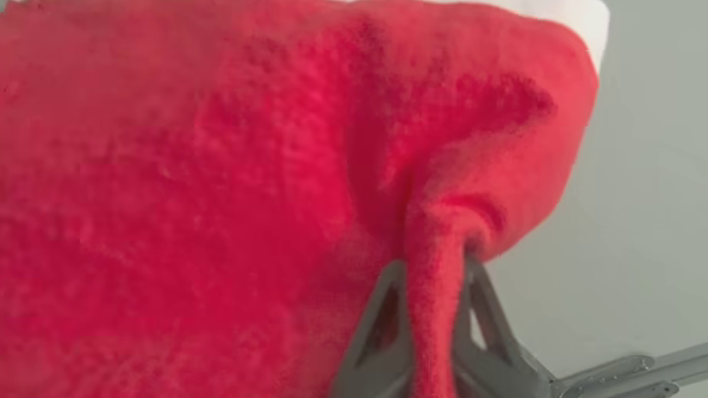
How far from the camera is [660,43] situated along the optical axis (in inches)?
23.63

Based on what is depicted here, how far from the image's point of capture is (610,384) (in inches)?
36.52

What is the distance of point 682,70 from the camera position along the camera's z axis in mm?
611

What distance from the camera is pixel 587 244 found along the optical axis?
2.606 feet

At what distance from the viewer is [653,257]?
2.550 ft

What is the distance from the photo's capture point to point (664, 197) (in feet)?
2.34

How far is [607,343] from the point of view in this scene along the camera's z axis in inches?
35.75
